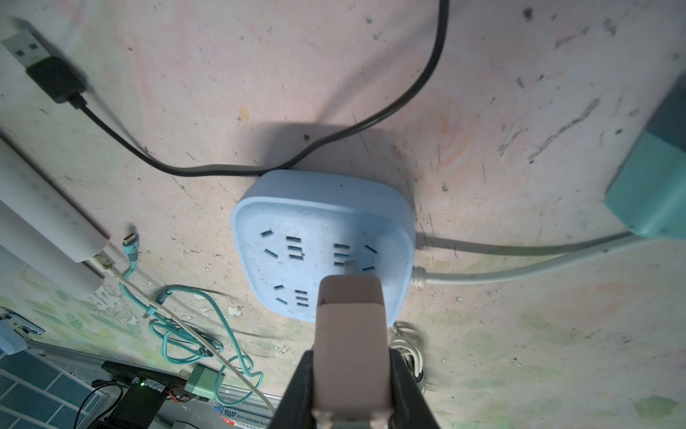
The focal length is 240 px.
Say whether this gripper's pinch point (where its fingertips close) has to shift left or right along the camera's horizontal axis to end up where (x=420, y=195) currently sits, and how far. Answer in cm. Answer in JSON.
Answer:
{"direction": "right", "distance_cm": 3.8}

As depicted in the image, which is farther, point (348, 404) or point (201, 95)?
point (201, 95)

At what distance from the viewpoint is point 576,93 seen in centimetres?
9.1

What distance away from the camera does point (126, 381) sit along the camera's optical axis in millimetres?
426

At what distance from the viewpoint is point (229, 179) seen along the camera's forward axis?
0.481ft

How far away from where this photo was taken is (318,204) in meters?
0.107

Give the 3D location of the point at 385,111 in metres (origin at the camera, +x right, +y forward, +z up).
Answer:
(0.018, 0.107, 0.046)

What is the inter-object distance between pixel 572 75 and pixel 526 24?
0.025m

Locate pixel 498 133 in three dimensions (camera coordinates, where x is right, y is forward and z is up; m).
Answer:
(0.065, 0.103, 0.035)

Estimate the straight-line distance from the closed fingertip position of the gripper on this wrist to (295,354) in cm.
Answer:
21.0

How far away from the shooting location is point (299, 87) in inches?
4.26

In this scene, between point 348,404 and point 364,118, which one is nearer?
point 348,404

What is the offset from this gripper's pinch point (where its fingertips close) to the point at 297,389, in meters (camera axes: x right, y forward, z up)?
(-0.016, -0.022, 0.003)

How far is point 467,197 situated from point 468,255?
3.9cm

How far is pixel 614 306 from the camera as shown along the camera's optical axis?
14.7 cm

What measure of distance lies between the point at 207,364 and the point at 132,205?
280mm

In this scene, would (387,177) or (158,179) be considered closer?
(387,177)

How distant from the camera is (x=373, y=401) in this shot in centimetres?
7.0

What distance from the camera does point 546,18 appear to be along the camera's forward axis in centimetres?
8.1

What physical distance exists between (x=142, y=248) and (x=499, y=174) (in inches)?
10.70

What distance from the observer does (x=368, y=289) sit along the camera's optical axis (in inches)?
3.56

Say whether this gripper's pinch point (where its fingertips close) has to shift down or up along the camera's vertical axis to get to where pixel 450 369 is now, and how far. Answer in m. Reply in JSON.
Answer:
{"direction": "down", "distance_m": 0.080}

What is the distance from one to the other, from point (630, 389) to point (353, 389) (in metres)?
0.269

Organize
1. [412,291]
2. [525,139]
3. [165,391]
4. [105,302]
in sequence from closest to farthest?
1. [525,139]
2. [412,291]
3. [105,302]
4. [165,391]

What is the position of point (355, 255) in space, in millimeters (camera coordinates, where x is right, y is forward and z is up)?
(4, 116, -15)

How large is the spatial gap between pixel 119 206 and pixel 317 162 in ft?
0.546

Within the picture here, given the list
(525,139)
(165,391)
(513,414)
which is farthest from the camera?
(165,391)
